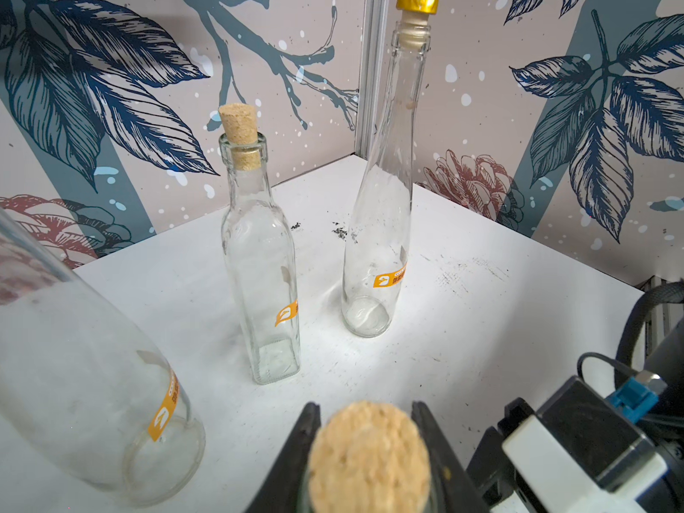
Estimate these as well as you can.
> Not the pixel distance, the real one: how far is the spot at pixel 184,311 from the spot at pixel 116,492?
A) 21.1 centimetres B) 8.4 centimetres C) 13.3 centimetres
A) 21.1 centimetres
> Not the pixel distance, the real one: how far is the spot at pixel 642,173 from the spot at pixel 256,212?
A) 34.8 centimetres B) 19.0 centimetres C) 10.4 centimetres D) 63.7 centimetres
D) 63.7 centimetres
> Not the pixel distance, the real one: how far is the spot at pixel 332,497 from the spot at pixel 102,237?
A) 30.8 centimetres B) 58.4 centimetres
B) 58.4 centimetres
> How far is the spot at pixel 102,237 from me, looking through this camera?
A) 32.7 centimetres B) 49.8 centimetres
B) 49.8 centimetres
> quick q: the spot at pixel 256,212 under 10 centimetres from the cam?
A) Yes B) No
B) No
